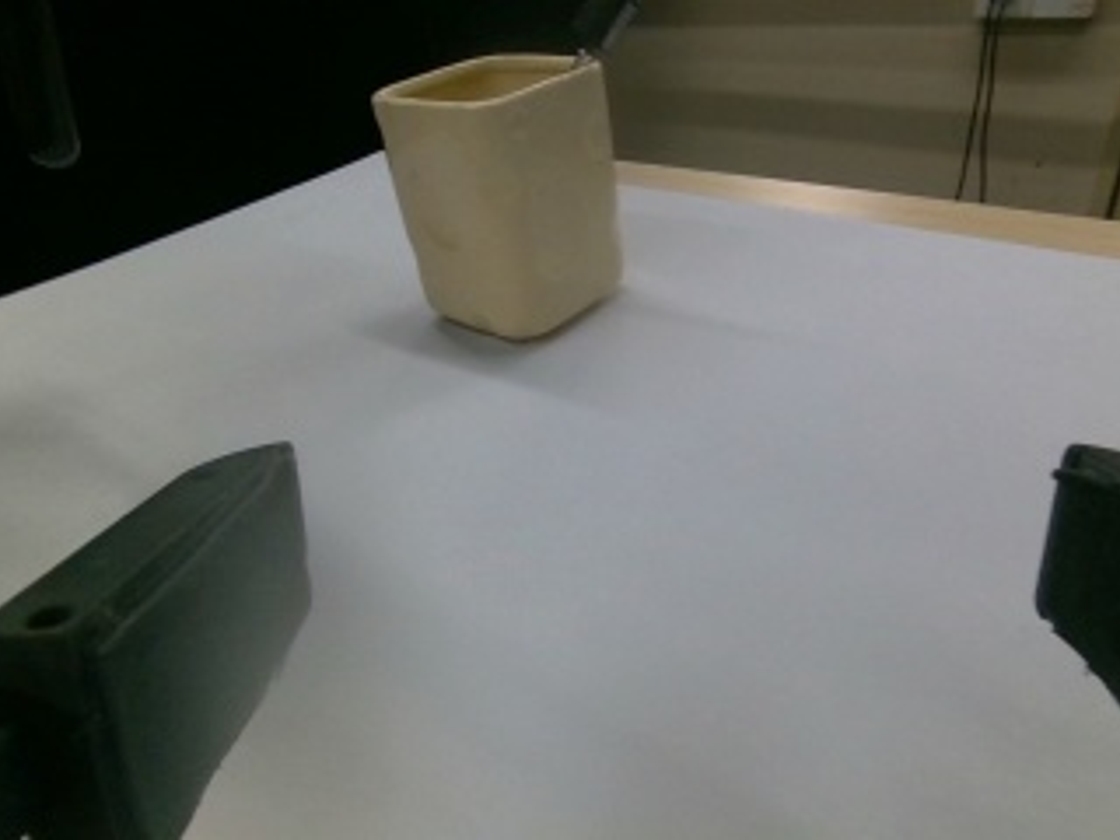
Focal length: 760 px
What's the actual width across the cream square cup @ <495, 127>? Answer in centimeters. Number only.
9.5
